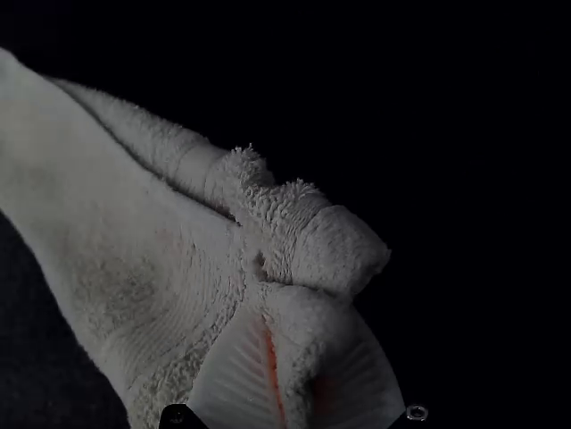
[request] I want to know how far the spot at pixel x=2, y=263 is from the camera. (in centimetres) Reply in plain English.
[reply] Measured from the camera, the spot at pixel x=2, y=263 is 30.5 cm away.
